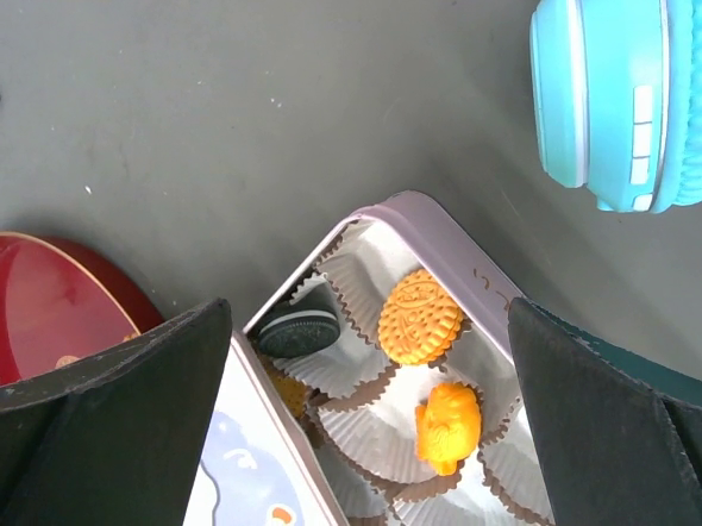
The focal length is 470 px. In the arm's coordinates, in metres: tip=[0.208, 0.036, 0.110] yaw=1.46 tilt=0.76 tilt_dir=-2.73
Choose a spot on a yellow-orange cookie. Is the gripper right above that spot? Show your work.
Yellow-orange cookie: at (421, 318)
Where the gripper would land: (416, 272)
Error right in the picture ≈ -0.007 m
Error up in the picture ≈ -0.030 m
Picture right, in the arm's axes = (cos(yaw), sin(yaw)) = (cos(1.46), sin(1.46)) = (0.111, 0.994)
Picture up, in the arm's axes = (-sin(yaw), cos(yaw)) = (-0.994, 0.111)
Move = error right × picture right + error up × picture up = -0.007 × (0.111, 0.994) + (-0.030) × (-0.994, 0.111) = (0.029, -0.010) m
New position = tip + move = (0.208, 0.036) + (0.029, -0.010) = (0.237, 0.026) m
Length of the move = √(0.029² + (-0.010)²) = 0.031 m
Lined up (within 0.02 m)? 0.031 ≥ 0.02, so no
